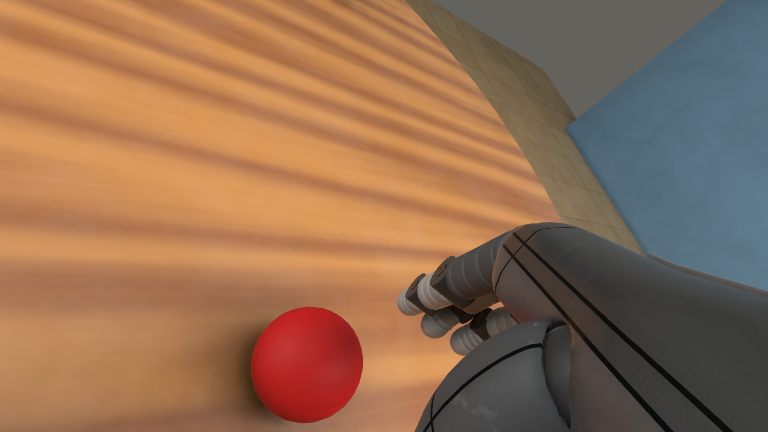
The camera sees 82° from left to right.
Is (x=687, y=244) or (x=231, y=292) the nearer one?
(x=231, y=292)

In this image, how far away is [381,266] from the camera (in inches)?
12.39

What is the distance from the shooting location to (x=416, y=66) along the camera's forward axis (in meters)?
0.560

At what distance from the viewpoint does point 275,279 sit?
0.255 metres

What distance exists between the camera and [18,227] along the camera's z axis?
190 millimetres

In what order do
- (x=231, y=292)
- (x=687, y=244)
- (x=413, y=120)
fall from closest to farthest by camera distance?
(x=231, y=292) → (x=413, y=120) → (x=687, y=244)

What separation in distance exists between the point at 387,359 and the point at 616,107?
3821 millimetres

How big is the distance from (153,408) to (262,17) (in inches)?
13.48

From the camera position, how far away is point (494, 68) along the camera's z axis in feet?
11.571

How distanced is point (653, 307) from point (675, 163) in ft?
12.137

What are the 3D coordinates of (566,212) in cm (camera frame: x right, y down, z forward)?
(112.8, -2.2, 272.4)

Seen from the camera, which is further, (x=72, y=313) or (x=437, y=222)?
(x=437, y=222)

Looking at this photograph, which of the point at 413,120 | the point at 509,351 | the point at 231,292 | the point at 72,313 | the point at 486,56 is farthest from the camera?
the point at 486,56

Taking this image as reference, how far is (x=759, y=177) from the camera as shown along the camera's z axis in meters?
2.766

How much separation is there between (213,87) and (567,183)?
10.051 feet

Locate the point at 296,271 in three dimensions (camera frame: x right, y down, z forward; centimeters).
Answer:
(-5.3, 3.4, 26.7)

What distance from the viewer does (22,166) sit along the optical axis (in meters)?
0.205

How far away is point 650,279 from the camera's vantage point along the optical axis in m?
0.068

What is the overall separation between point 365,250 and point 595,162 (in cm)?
370.7

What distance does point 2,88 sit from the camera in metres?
0.220

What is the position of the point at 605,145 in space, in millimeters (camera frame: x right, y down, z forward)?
(1768, -563, 3518)

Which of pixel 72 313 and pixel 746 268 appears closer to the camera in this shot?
pixel 72 313

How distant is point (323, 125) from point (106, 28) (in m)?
0.160
